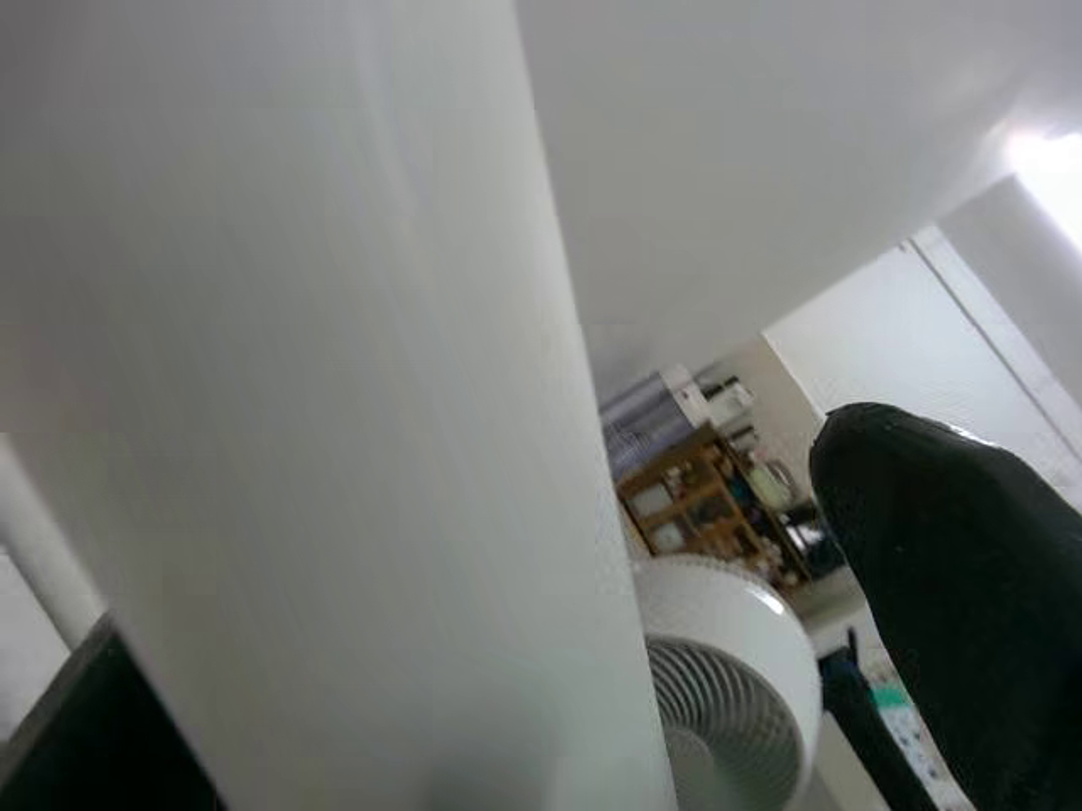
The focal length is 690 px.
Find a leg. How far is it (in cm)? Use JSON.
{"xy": [323, 389], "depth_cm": 5.5}
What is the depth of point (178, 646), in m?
0.06
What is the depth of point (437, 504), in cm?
6.1
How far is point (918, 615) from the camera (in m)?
0.07
